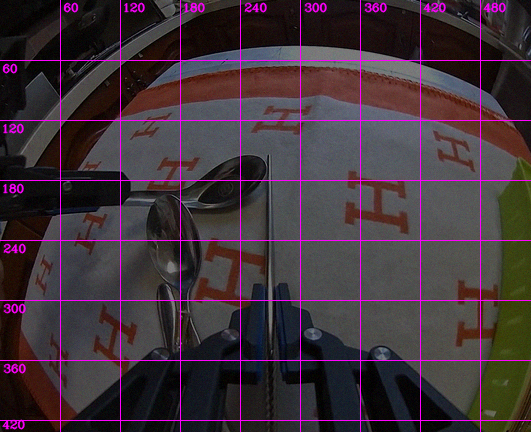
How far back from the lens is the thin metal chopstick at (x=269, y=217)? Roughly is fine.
About 15 centimeters.
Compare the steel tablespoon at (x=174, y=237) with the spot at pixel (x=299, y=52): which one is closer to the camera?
The steel tablespoon at (x=174, y=237).
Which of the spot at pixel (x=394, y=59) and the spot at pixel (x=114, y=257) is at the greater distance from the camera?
The spot at pixel (x=394, y=59).
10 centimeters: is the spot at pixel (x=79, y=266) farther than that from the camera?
Yes.
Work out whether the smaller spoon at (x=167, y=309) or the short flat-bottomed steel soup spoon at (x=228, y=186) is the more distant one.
The short flat-bottomed steel soup spoon.
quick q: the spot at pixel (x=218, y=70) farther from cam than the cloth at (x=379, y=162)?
Yes.
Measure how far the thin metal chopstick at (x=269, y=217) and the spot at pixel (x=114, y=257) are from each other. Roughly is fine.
About 14 centimeters.
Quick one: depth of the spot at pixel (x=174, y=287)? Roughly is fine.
About 13 centimeters.
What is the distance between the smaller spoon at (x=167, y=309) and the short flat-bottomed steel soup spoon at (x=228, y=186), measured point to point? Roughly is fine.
About 10 centimeters.
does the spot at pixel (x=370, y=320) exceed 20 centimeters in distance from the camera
No.
